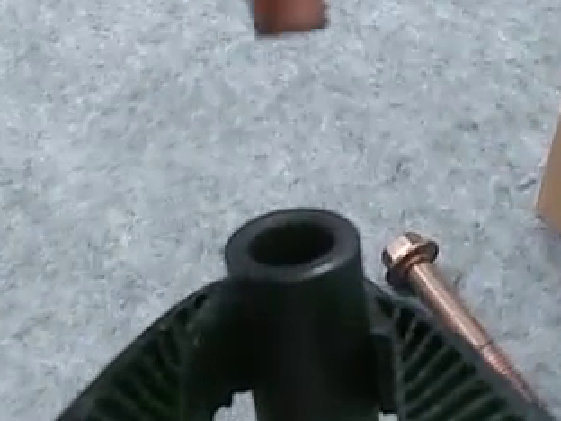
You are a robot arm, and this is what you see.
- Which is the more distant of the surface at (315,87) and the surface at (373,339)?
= surface at (315,87)
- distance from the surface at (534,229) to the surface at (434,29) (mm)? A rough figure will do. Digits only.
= 118
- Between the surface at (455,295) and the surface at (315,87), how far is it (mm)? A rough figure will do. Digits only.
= 117
